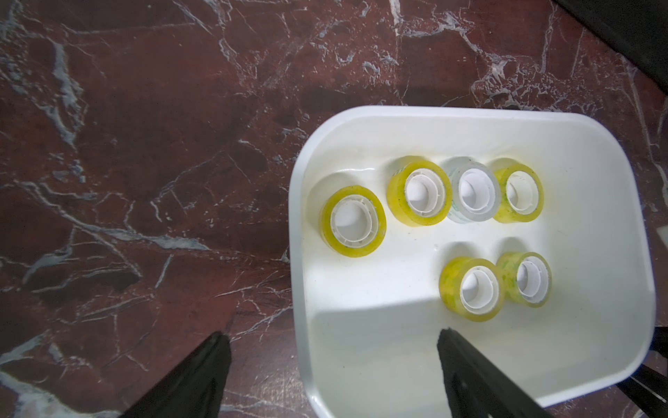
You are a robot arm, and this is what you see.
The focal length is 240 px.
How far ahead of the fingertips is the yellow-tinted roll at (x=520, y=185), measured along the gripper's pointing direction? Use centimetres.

13.2 centimetres

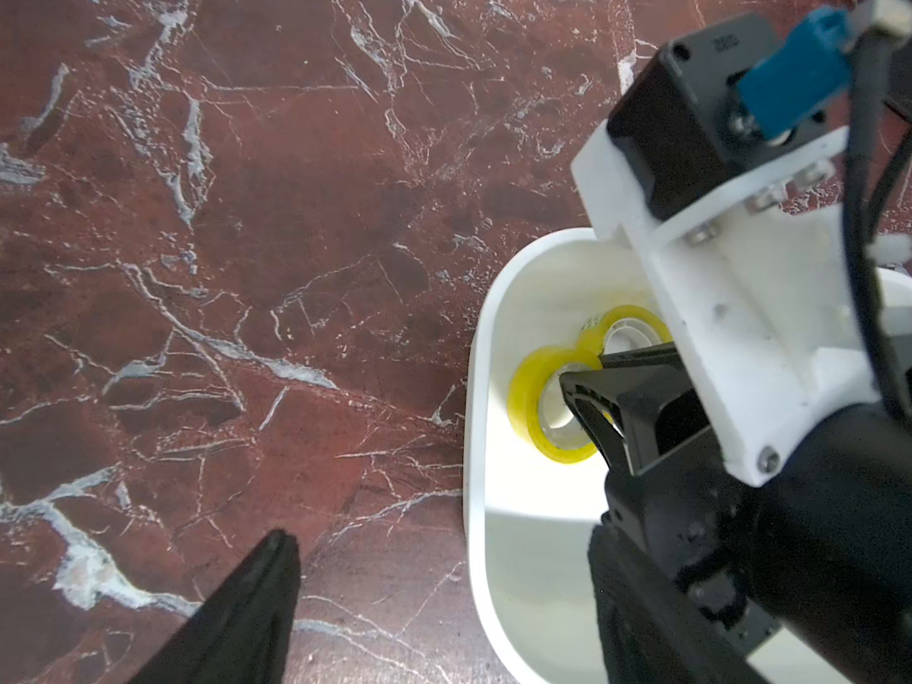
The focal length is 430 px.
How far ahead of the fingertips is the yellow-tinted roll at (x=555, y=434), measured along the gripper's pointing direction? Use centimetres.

9.5 centimetres

